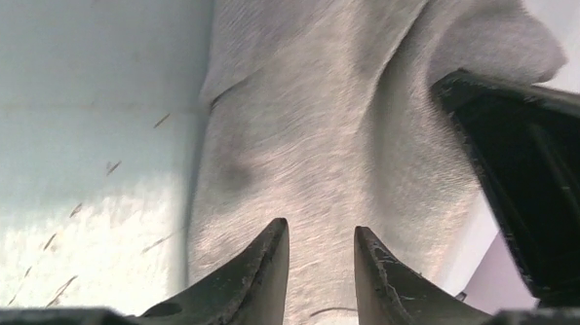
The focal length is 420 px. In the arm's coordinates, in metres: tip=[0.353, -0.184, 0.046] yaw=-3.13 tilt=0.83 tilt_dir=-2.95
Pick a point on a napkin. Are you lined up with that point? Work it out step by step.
Napkin: pixel (318, 125)
Spot straight below the gripper: (260, 193)
Gap right in the picture ≈ 0.032 m
Gap up in the picture ≈ 0.017 m
Picture right, in the arm's axes = (cos(yaw), sin(yaw)) = (cos(-3.13), sin(-3.13)) = (-1.000, -0.012)
Picture up, in the arm's axes = (-sin(yaw), cos(yaw)) = (0.012, -1.000)
Move = gap right × picture right + gap up × picture up = 0.032 × (-1.000, -0.012) + 0.017 × (0.012, -1.000) = (-0.032, -0.017) m
Goal = tip + move = (0.353, -0.184) + (-0.032, -0.017) = (0.321, -0.201) m
Length of the move = √((-0.032)² + (-0.017)²) = 0.036 m
Lined up (within 0.02 m)? 0.036 ≥ 0.02, so no
